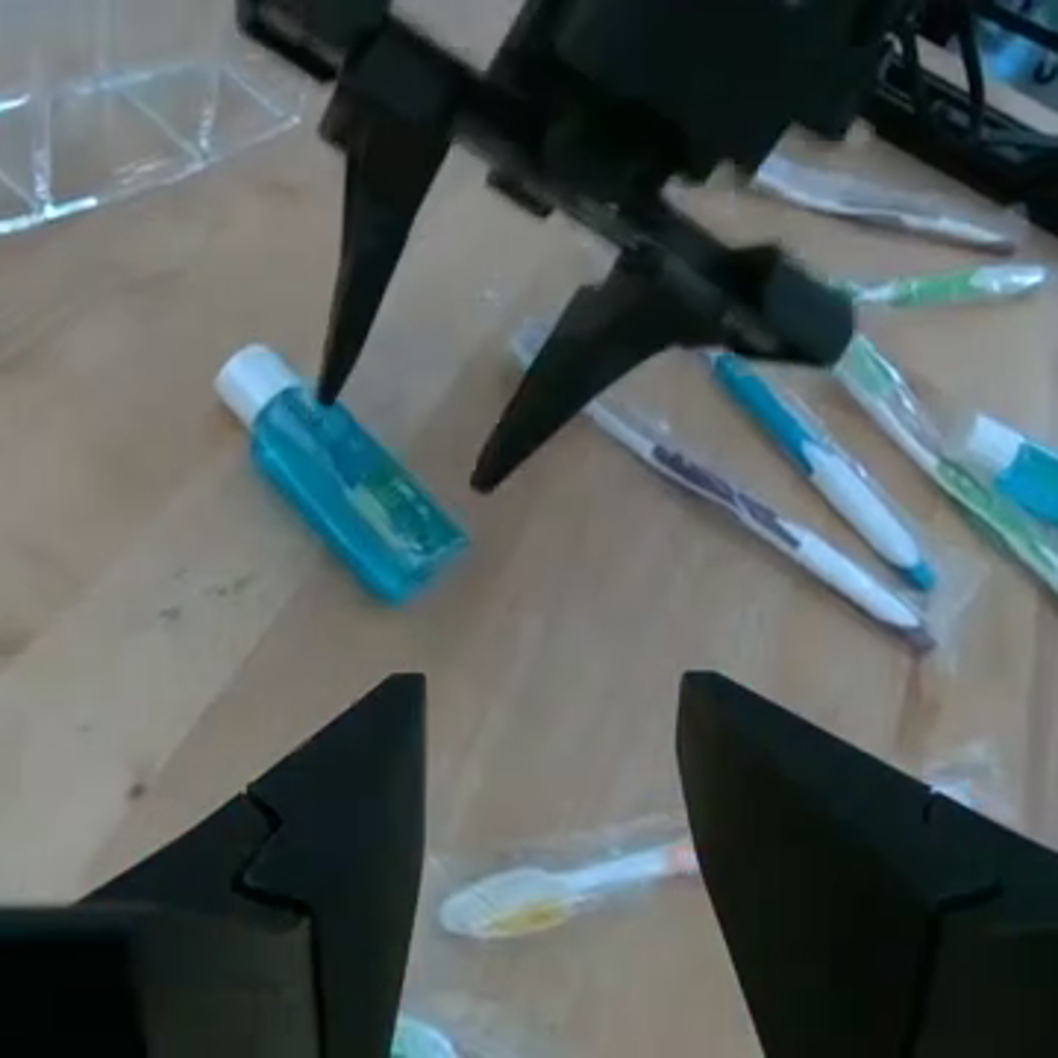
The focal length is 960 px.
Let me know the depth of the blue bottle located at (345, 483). about 27.6 centimetres
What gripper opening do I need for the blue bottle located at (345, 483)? about 3.0 centimetres
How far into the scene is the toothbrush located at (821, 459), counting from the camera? about 35.7 centimetres
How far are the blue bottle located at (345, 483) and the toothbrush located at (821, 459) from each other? about 18.8 centimetres
